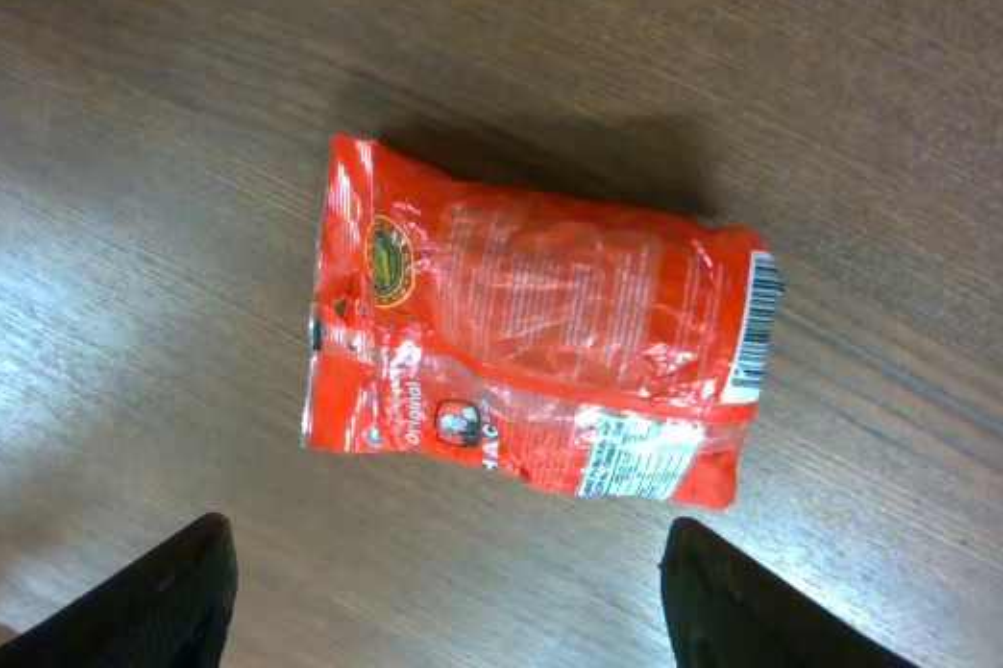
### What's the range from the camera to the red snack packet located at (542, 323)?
About 174 mm.

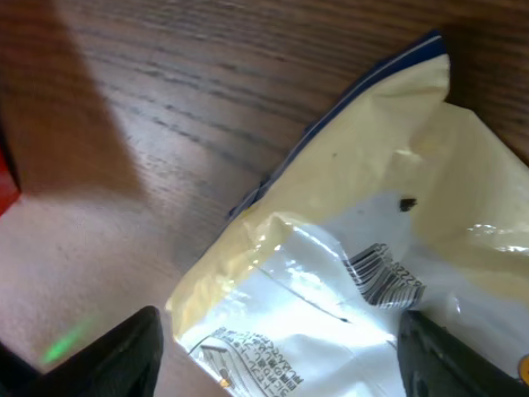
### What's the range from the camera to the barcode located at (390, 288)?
About 83 mm.

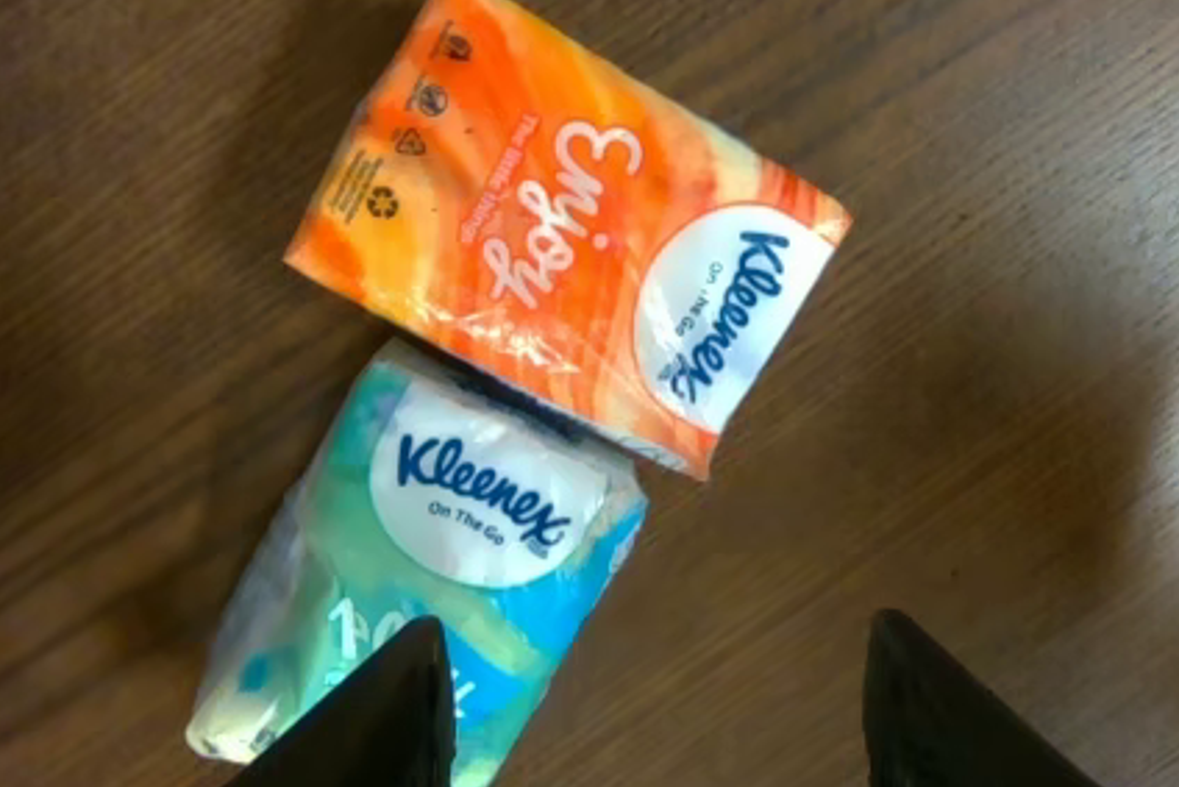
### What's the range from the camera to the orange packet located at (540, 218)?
About 137 mm.

